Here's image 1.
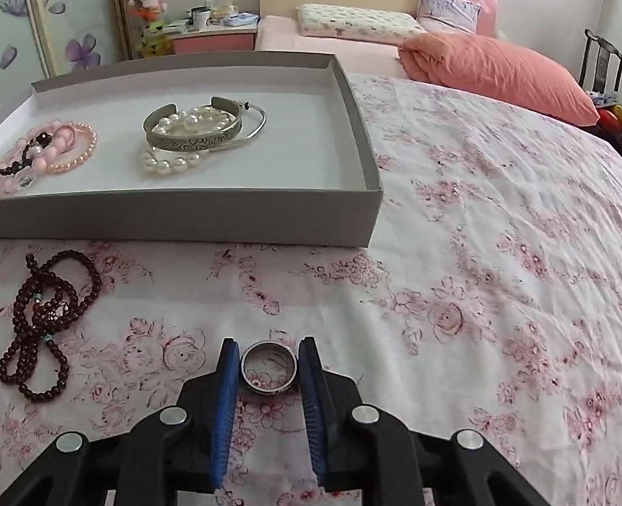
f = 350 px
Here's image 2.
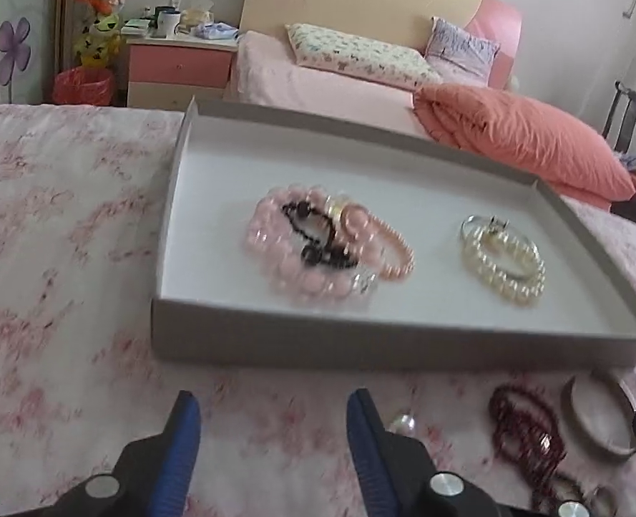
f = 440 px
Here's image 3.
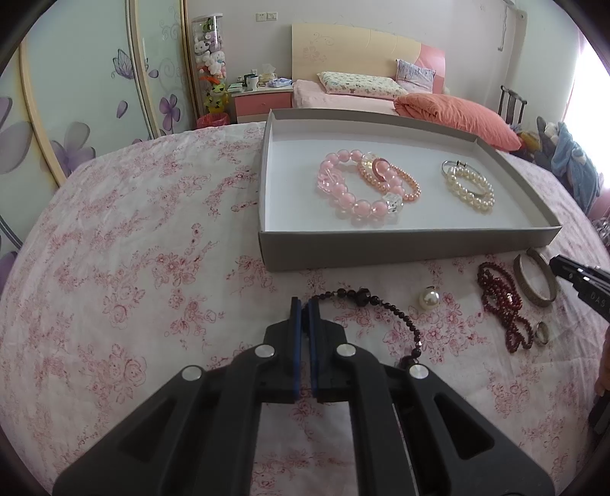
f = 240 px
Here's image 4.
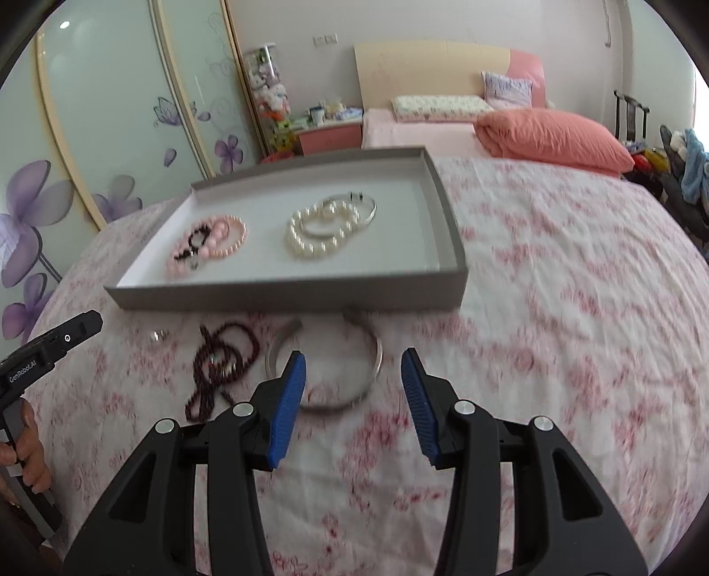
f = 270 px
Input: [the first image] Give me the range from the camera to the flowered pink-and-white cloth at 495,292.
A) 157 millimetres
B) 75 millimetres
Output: A
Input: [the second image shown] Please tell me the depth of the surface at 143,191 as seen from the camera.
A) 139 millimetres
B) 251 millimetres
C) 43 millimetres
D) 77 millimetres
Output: B
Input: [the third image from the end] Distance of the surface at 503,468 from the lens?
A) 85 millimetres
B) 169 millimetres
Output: B
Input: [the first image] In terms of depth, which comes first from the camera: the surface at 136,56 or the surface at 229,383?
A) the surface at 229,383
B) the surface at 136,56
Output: A
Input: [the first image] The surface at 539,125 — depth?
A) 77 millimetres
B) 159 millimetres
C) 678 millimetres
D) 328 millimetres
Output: D
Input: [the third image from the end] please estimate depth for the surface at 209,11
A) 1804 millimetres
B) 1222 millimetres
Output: A
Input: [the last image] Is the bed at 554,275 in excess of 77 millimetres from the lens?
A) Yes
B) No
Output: A
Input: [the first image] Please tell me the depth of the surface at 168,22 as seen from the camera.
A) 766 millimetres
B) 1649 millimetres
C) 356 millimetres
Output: B
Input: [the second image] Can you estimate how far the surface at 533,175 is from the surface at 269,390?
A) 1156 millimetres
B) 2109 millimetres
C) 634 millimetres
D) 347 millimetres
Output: D
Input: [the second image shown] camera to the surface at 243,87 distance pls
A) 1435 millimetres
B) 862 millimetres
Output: A
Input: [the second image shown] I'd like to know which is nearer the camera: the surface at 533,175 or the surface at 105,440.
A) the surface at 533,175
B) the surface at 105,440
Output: B
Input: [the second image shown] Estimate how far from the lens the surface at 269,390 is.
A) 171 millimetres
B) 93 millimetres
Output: A
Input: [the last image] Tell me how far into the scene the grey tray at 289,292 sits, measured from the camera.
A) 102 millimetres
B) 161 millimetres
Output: B
